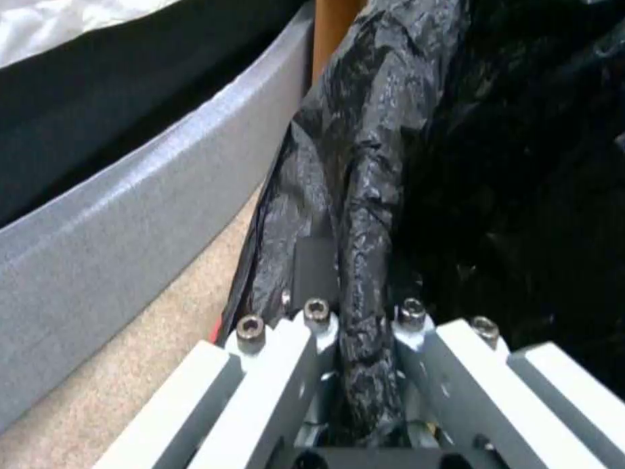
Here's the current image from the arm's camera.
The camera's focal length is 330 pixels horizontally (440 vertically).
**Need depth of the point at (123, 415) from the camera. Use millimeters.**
Estimated at 440 millimeters.

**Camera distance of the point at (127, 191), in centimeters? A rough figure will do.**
Somewhere near 44 centimeters.

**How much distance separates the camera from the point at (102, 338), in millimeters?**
Looks like 482 millimeters.

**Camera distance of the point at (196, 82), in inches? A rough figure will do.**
About 21 inches from the camera.

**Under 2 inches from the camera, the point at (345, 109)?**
Nope.

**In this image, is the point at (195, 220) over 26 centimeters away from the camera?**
Yep.

